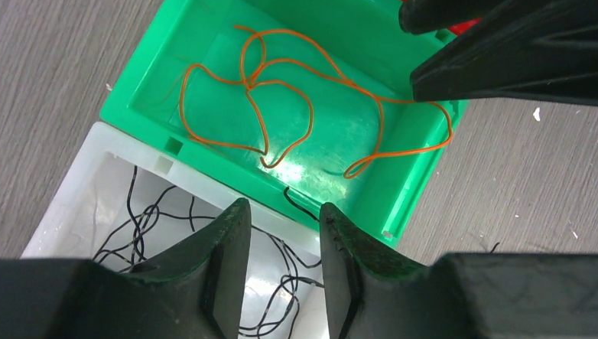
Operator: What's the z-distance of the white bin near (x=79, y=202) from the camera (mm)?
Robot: 146mm.
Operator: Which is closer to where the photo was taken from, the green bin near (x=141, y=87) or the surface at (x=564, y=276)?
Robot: The surface at (x=564, y=276).
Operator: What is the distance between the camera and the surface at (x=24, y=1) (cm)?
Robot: 20.2cm.
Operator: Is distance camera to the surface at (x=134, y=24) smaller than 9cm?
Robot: No.
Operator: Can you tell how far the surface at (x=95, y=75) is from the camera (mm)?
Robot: 211mm.
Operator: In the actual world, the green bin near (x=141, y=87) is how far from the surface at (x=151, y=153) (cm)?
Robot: 3.0cm.
